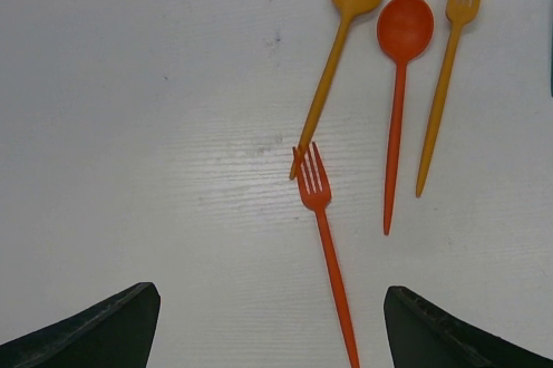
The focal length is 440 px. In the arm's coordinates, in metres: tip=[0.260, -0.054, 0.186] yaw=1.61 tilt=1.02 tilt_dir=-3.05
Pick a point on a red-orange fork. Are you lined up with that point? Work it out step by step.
Red-orange fork: pixel (332, 264)
Going straight down, the gripper lands at: (301, 300)
Gap right in the image: about 0.023 m
Gap up in the image: about 0.025 m
Image right, in the arm's axes = (cos(yaw), sin(yaw)) = (cos(1.61), sin(1.61)) = (-0.039, 0.999)
Image up, in the arm's axes = (-sin(yaw), cos(yaw)) = (-0.999, -0.039)
Move = gap right * image right + gap up * image up = 0.023 * (-0.039, 0.999) + 0.025 * (-0.999, -0.039) = (-0.026, 0.022) m
New position = tip + move = (0.260, -0.054) + (-0.026, 0.022) = (0.234, -0.032) m
Distance to move = sqrt((-0.026)^2 + 0.022^2) = 0.034 m
Lined up (within 0.02 m)? 0.034 >= 0.02, so no
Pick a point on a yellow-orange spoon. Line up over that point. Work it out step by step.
Yellow-orange spoon: pixel (329, 71)
Going straight down, the gripper lands at: (301, 300)
Gap right in the image: about 0.022 m
Gap up in the image: about 0.172 m
Image right, in the arm's axes = (cos(yaw), sin(yaw)) = (cos(1.61), sin(1.61)) = (-0.039, 0.999)
Image up, in the arm's axes = (-sin(yaw), cos(yaw)) = (-0.999, -0.039)
Move = gap right * image right + gap up * image up = 0.022 * (-0.039, 0.999) + 0.172 * (-0.999, -0.039) = (-0.173, 0.015) m
New position = tip + move = (0.260, -0.054) + (-0.173, 0.015) = (0.087, -0.039) m
Distance to move = sqrt((-0.173)^2 + 0.015^2) = 0.174 m
Lined up before the move (within 0.02 m)? 0.174 >= 0.02, so no
